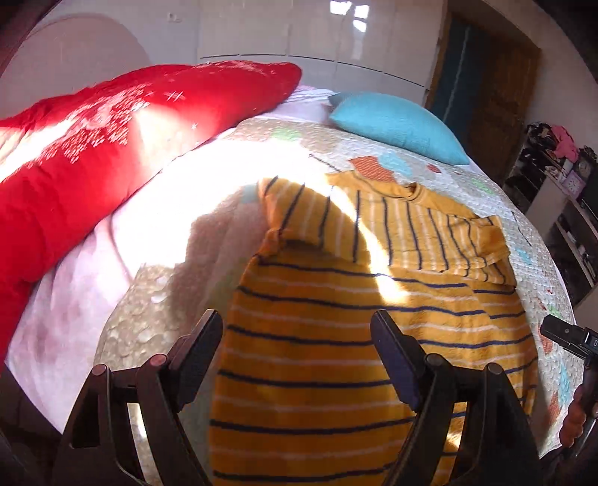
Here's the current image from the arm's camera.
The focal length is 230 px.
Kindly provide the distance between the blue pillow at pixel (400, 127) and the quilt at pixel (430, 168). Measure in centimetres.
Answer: 13.8 cm.
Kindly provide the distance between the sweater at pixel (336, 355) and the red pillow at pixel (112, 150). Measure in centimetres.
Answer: 39.5 cm.
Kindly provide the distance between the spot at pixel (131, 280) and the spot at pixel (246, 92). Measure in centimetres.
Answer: 54.7 cm.
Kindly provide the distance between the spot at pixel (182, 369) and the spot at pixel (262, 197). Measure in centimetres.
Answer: 26.7 cm.
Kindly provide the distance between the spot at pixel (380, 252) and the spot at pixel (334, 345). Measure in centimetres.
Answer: 12.5 cm.
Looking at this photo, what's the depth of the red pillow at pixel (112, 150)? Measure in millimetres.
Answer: 234 mm.
